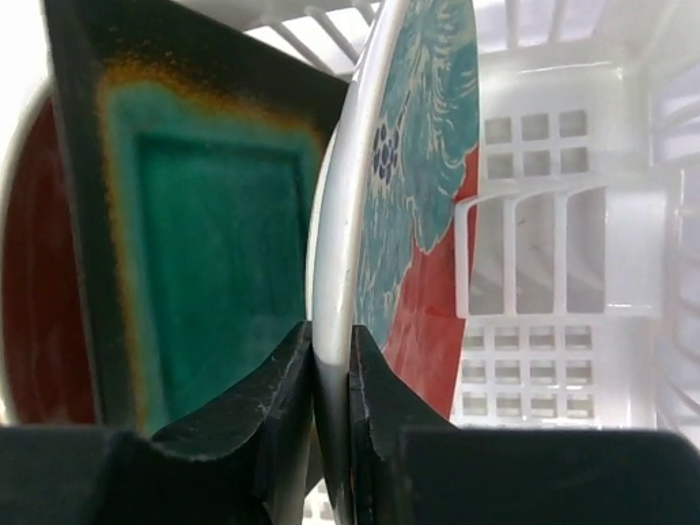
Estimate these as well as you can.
The camera is separated from the spot at (555, 176) by 29.6cm.
The spot at (234, 403) lies at a distance from the spot at (326, 72) of about 23.3cm.
The picture puts the spot at (543, 410) at a depth of 31.0cm.
Between the spot at (392, 249) and the spot at (589, 200), the distance is 16.7cm.
Between the spot at (392, 249) and the spot at (326, 72), the nearer to the camera turns out to be the spot at (392, 249).
Seen from the camera, the spot at (83, 389) lies at a depth of 16.6cm.
The vector from the spot at (543, 410) to the spot at (555, 176) has a length of 13.5cm.
